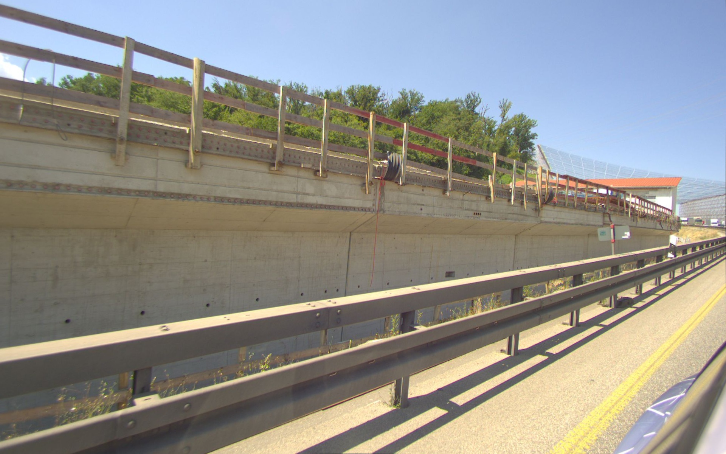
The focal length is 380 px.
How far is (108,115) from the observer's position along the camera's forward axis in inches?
225

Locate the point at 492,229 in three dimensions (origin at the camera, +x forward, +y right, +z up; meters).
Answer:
(14.95, 5.33, -0.25)

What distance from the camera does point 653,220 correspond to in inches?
1351

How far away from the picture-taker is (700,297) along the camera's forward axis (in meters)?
7.77

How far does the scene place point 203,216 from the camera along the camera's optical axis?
23.6ft

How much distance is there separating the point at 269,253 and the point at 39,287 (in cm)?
411

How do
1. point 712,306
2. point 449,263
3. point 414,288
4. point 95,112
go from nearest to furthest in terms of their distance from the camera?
point 95,112 < point 712,306 < point 414,288 < point 449,263

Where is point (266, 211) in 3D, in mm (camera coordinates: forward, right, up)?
(7736, -1890, 226)

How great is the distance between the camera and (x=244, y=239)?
328 inches

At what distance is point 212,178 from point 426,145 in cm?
612

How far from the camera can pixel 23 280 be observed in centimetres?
590

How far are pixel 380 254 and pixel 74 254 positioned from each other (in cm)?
730

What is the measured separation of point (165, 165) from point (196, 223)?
4.71 feet

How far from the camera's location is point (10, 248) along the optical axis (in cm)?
581

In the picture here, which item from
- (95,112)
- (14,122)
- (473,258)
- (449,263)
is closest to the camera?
(14,122)

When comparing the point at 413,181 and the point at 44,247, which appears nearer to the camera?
the point at 44,247

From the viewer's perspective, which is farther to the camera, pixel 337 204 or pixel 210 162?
pixel 337 204

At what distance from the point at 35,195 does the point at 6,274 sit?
1511 millimetres

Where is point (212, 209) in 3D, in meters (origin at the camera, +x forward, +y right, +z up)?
(7.05, -2.73, 0.24)

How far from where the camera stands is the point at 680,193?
5803cm

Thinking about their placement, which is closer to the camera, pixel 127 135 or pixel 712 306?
pixel 127 135

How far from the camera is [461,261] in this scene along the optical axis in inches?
556

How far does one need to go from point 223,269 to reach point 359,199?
3461 millimetres
